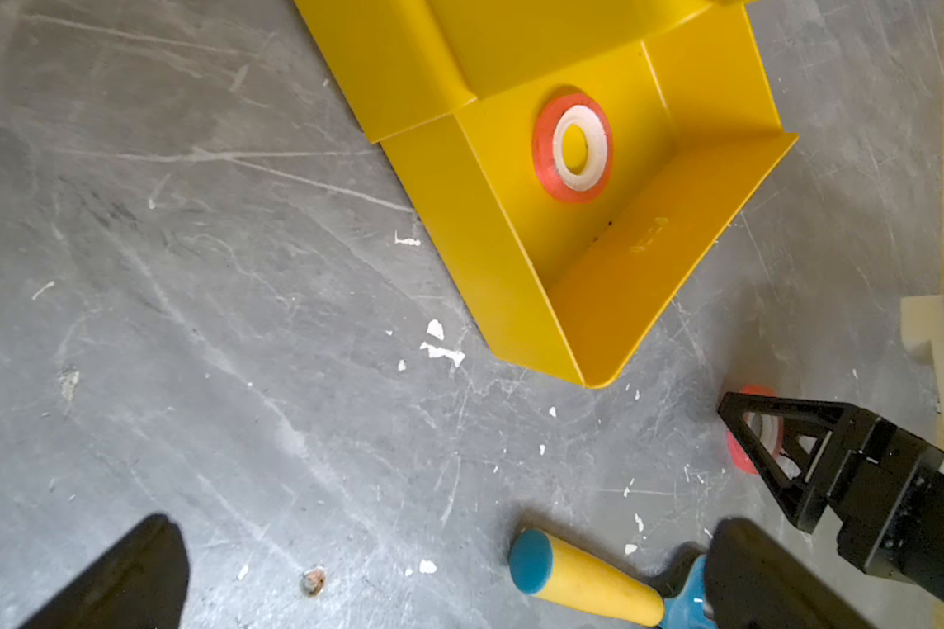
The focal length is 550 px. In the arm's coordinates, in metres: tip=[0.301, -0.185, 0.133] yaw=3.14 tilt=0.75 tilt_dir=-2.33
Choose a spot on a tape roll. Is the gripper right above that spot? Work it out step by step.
Tape roll: pixel (574, 111)
Spot straight below the gripper: (249, 396)
Gap right in the image ≈ 0.158 m
Gap up in the image ≈ 0.118 m
Image right, in the arm's axes = (cos(yaw), sin(yaw)) = (cos(3.14), sin(3.14)) = (-1.000, 0.002)
Image up, in the arm's axes = (-sin(yaw), cos(yaw)) = (-0.002, -1.000)
Move = gap right * image right + gap up * image up = 0.158 * (-1.000, 0.002) + 0.118 * (-0.002, -1.000) = (-0.158, -0.118) m
Goal = tip + move = (0.301, -0.185) + (-0.158, -0.118) = (0.143, -0.303) m
Distance to move = sqrt((-0.158)^2 + (-0.118)^2) = 0.197 m
Lined up (within 0.02 m)? 0.197 >= 0.02, so no
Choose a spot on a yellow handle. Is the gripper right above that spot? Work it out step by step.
Yellow handle: pixel (558, 571)
Spot straight below the gripper: (249, 396)
Gap right in the image ≈ 0.131 m
Gap up in the image ≈ -0.085 m
Image right, in the arm's axes = (cos(yaw), sin(yaw)) = (cos(3.14), sin(3.14)) = (-1.000, 0.002)
Image up, in the arm's axes = (-sin(yaw), cos(yaw)) = (-0.002, -1.000)
Move = gap right * image right + gap up * image up = 0.131 * (-1.000, 0.002) + (-0.085) * (-0.002, -1.000) = (-0.131, 0.085) m
Goal = tip + move = (0.301, -0.185) + (-0.131, 0.085) = (0.170, -0.100) m
Distance to move = sqrt((-0.131)^2 + 0.085^2) = 0.156 m
Lined up (within 0.02 m)? 0.156 >= 0.02, so no
